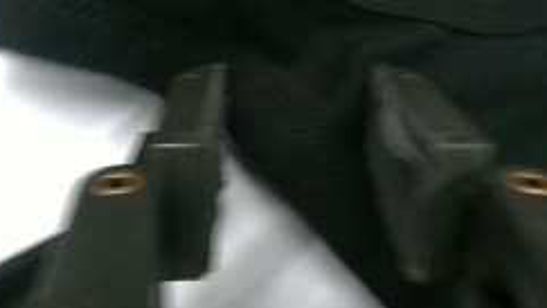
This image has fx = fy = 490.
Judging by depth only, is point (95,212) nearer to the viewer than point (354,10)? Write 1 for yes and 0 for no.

1

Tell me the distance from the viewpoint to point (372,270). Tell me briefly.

Its depth is about 12.1 cm.

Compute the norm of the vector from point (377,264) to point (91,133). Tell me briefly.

Close to 8.5 cm.

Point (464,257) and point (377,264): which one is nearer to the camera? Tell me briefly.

Point (464,257), it seems.

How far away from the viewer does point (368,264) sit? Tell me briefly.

About 11.9 cm.

